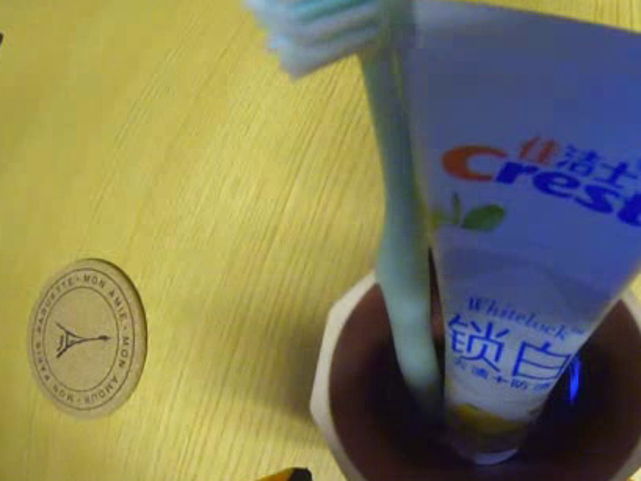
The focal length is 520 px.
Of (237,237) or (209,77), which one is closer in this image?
(237,237)

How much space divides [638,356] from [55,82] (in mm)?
403

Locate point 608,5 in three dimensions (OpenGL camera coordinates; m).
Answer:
(0.153, 0.154, -0.221)

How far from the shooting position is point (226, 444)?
0.693 feet

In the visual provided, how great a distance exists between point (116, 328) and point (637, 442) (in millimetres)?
238

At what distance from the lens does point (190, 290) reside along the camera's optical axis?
0.239m

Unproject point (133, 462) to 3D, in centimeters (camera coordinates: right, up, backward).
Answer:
(-10.1, -12.4, -22.3)

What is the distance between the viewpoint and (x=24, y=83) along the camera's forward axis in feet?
1.147

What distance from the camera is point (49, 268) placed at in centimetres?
27.4

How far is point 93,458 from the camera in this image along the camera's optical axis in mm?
231

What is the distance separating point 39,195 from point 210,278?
0.515 ft

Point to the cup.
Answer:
(491,456)

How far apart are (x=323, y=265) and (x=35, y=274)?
0.621 ft

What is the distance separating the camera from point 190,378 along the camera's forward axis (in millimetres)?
226

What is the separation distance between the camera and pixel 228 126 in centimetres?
26.3

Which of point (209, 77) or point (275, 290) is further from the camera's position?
point (209, 77)

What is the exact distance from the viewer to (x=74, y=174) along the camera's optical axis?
29.1 centimetres

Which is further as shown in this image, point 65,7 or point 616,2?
point 65,7
